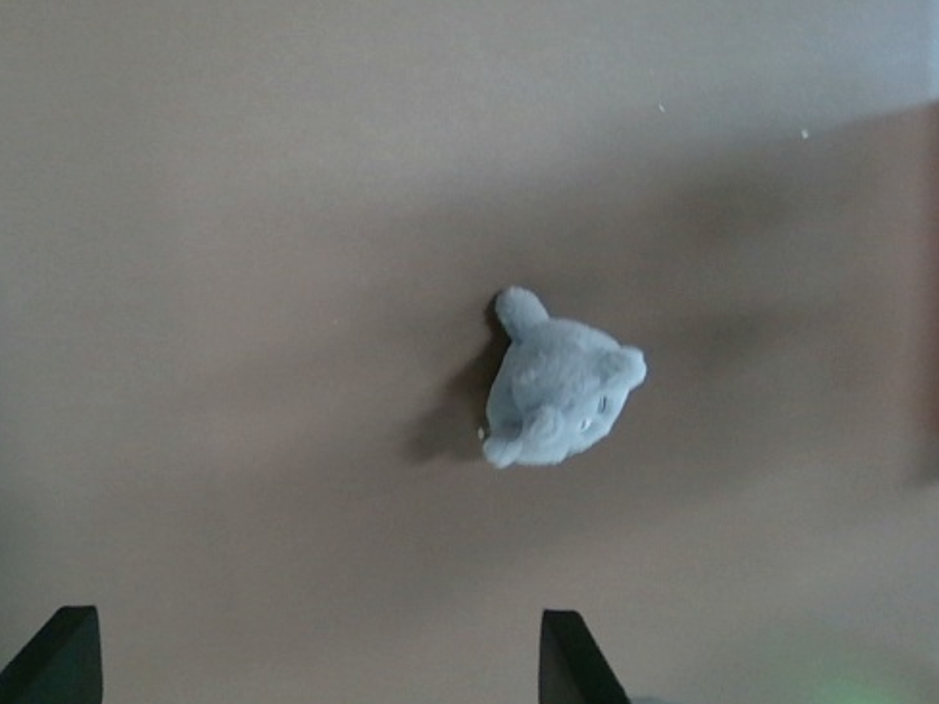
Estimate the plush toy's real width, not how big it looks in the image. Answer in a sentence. Side to side, the width of the plush toy is about 3.2 inches.
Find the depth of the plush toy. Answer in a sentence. The depth of the plush toy is 16.6 inches.
